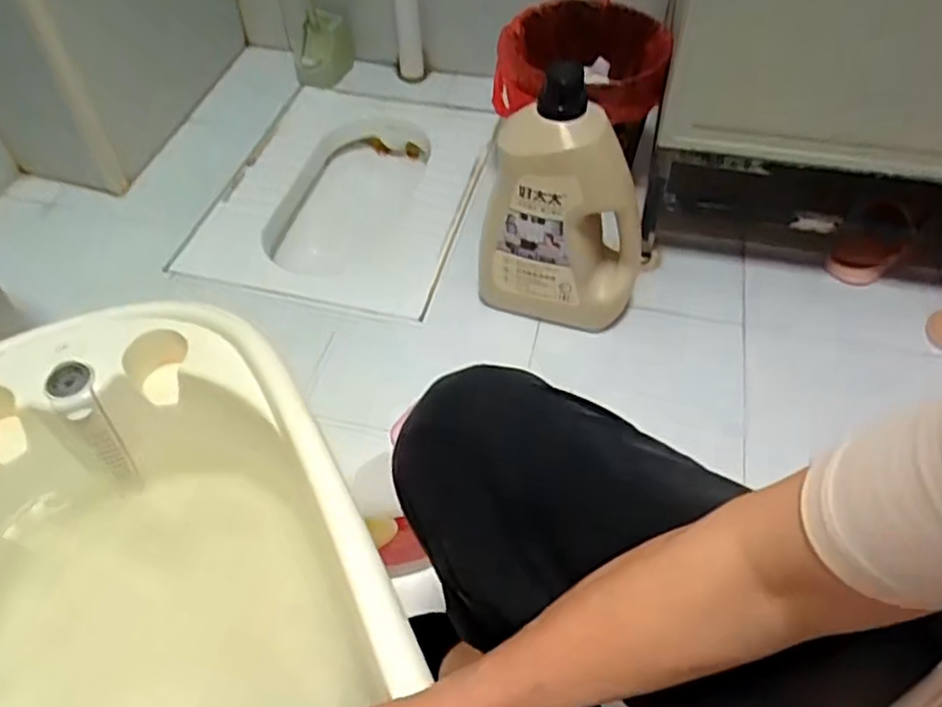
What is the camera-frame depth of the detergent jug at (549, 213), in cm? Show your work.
Opposite edges: (578, 63), (543, 320)
Actual size parallel to the image plane ≈ 35.8 cm
Apparent size = sqrt((578 - 543)^2 + (320 - 63)^2) = 259 px
Focal length ≈ 690 px
Depth = focal length * actual size / apparent size = 690 * 35.8 / 259 = 95.4 cm
